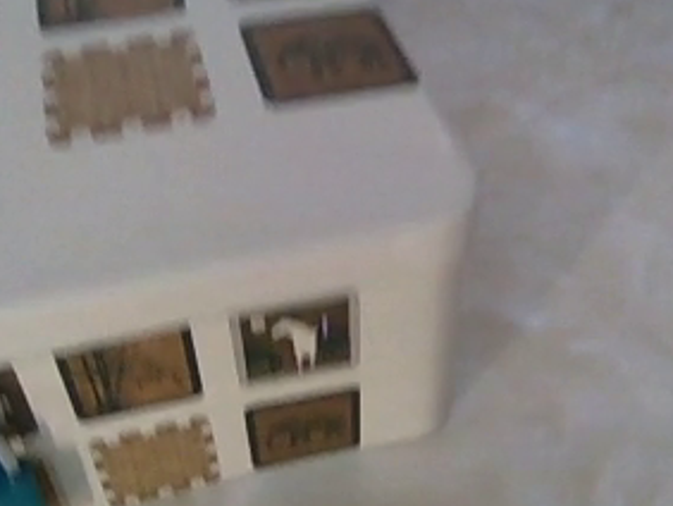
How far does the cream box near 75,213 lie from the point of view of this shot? approx. 19.8 centimetres
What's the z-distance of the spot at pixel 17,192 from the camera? approx. 20.3 centimetres
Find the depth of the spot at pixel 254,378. approx. 22.0 centimetres
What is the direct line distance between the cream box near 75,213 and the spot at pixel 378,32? approx. 9.5 centimetres
